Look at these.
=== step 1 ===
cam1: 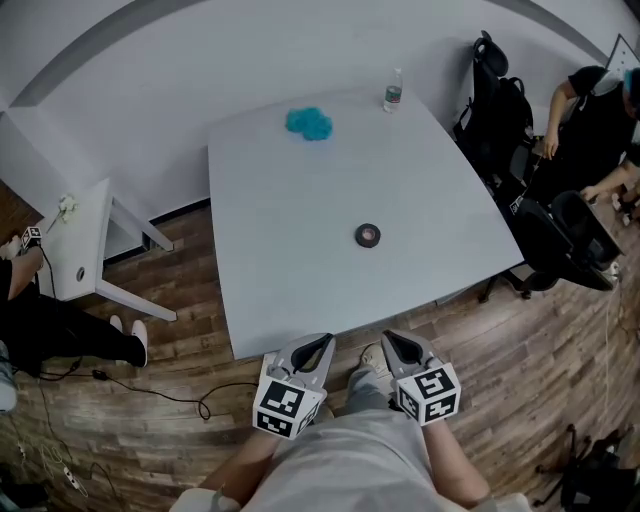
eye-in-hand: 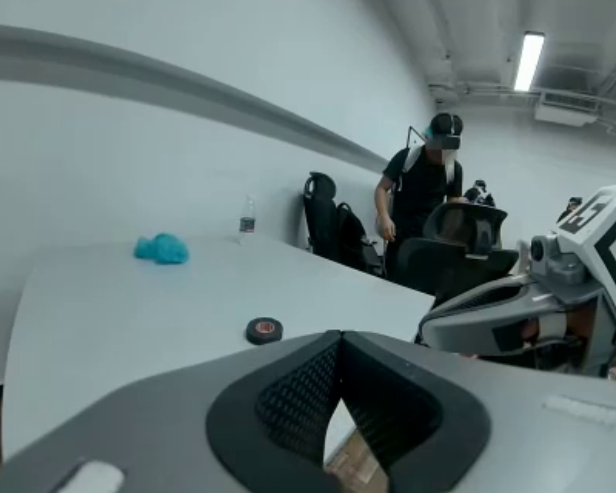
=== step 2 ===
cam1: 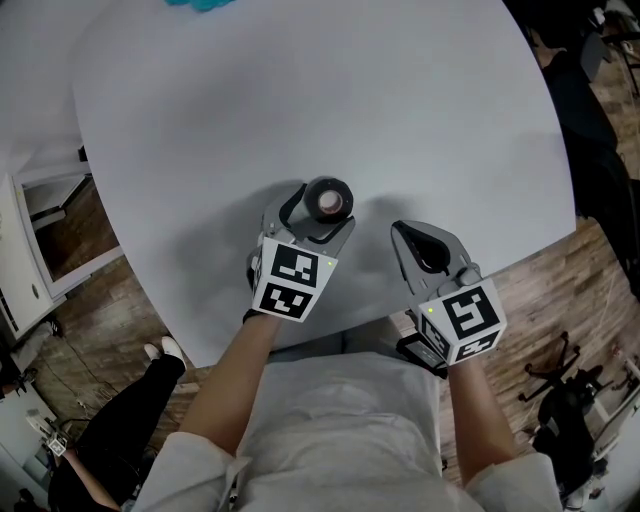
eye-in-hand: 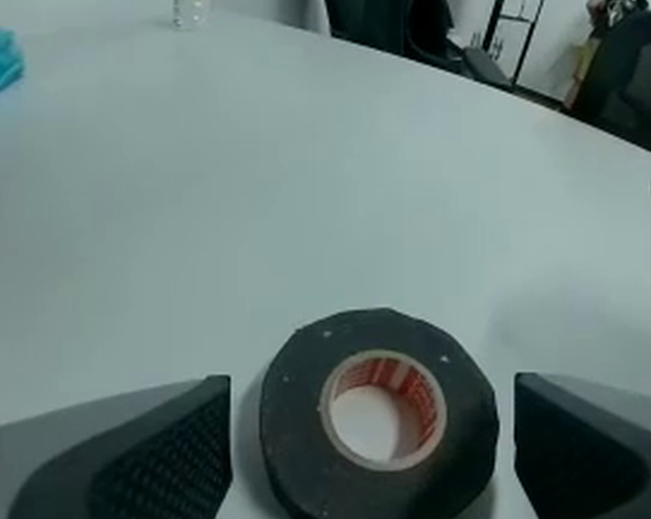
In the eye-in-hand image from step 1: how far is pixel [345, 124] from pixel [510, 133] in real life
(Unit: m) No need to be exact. 3.4
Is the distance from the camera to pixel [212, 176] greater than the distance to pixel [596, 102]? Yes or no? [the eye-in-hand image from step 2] No
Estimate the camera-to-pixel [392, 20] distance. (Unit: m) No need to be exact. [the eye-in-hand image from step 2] 0.8
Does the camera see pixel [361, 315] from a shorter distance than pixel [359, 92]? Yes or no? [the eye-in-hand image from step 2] Yes
